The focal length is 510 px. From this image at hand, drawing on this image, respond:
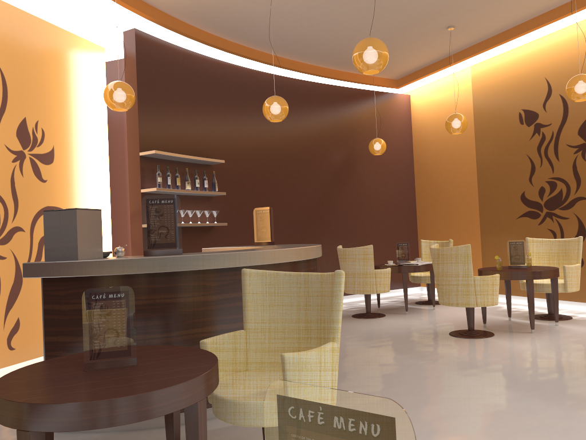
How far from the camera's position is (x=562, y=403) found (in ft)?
11.1

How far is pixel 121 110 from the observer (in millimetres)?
5071

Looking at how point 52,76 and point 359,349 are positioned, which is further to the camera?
point 52,76

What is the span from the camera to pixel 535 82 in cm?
742

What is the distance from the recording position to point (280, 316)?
2872 millimetres

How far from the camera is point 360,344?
5.43 m

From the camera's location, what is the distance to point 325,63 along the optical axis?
840 cm

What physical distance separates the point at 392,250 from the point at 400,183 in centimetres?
128

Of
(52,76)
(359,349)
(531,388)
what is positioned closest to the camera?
(531,388)

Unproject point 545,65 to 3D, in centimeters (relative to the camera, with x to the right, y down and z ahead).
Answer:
(362, -222, 727)

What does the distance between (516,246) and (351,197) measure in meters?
3.47

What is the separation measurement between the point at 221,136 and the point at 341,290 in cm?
530

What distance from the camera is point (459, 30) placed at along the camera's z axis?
723 cm

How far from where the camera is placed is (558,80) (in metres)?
7.10

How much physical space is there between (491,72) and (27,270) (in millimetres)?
7379

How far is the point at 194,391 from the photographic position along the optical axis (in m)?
1.89

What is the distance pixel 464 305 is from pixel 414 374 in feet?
4.89

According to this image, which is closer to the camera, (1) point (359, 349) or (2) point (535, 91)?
(1) point (359, 349)

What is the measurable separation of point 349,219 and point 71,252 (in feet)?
20.3

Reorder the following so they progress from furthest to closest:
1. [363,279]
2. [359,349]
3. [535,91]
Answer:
[535,91], [363,279], [359,349]

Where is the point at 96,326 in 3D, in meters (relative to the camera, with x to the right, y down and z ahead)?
(-0.82, 0.44, 2.12)

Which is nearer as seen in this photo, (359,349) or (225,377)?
(225,377)

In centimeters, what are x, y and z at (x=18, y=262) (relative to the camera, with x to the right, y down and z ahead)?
(-289, 45, 535)
